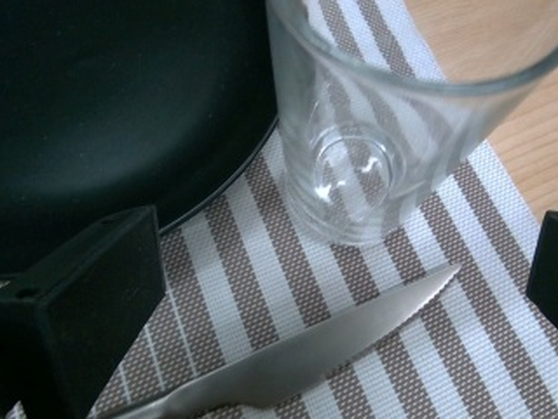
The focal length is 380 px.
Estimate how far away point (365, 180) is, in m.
0.10
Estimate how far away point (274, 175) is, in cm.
17.4
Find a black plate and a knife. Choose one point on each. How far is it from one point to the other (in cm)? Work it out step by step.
Black plate: at (72, 112), depth ≈ 17.2 cm
Knife: at (290, 362), depth ≈ 14.4 cm
Gap in the image plane ≈ 14.4 cm
Depth gap = 17.2 - 14.4 = 2.8 cm
Straight-line distance = sqrt(gap in the image plane^2 + depth gap^2) = sqrt(14.4^2 + 2.8^2) = 14.7 cm
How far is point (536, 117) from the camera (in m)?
0.19
